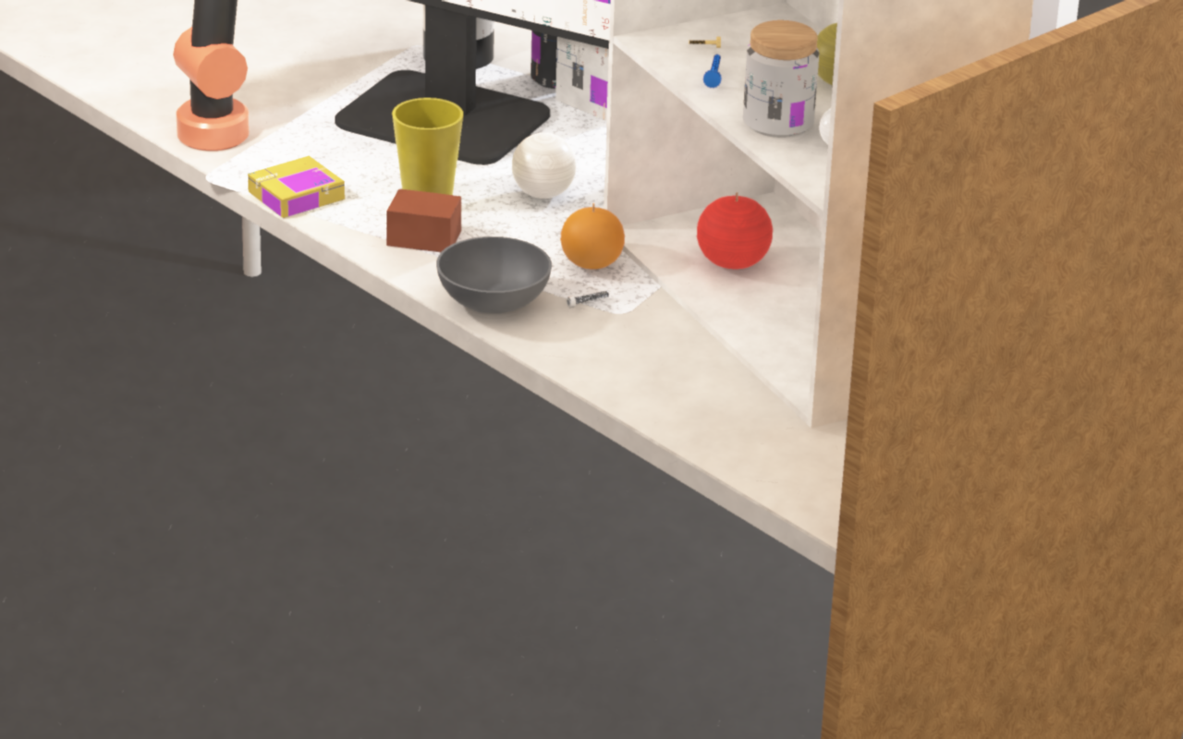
Operator: Need depth of the monitor at pixel (456, 73) from the camera. Measure in meters.
Robot: 3.67 m.
Operator: Camera-to-block at pixel (423, 220) range? Measure in meters.
Robot: 3.40 m.
Operator: How far is the cup at pixel (428, 143) from me, looking through this camera? Measure in meters.
Robot: 3.44 m.
Operator: Camera distance of pixel (776, 215)? Measure in meters.
Robot: 3.50 m.
Operator: Range to the bolt at pixel (586, 298)? Measure in meters.
Robot: 3.33 m.
Operator: From the block at pixel (423, 220), how far is the cup at pixel (428, 143)? Measure in meters.
Robot: 0.10 m.
Operator: Measure the straight-line distance from the monitor at pixel (456, 73) to pixel (380, 622). Measure in meters.
Robot: 0.92 m.
